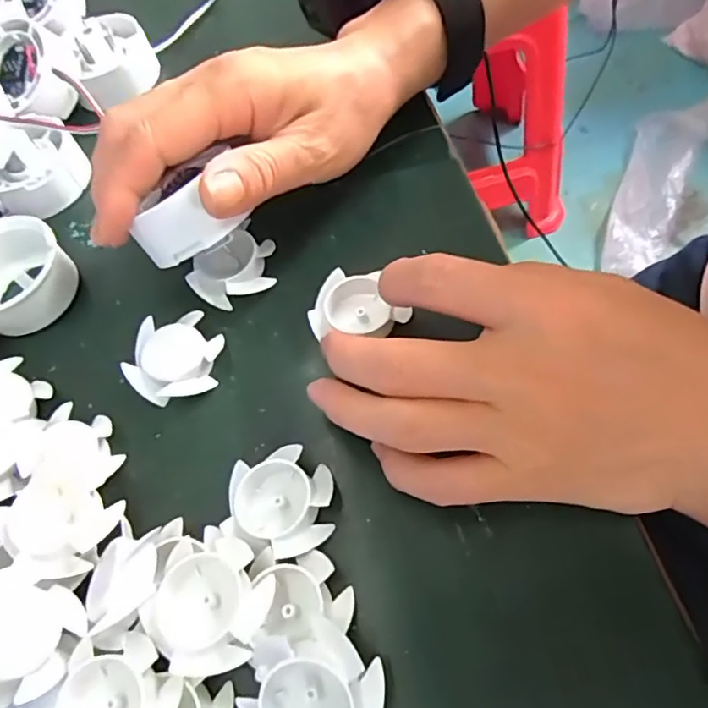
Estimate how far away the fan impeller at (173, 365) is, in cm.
24.7
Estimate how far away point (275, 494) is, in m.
0.200
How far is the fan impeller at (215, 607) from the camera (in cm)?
18.5
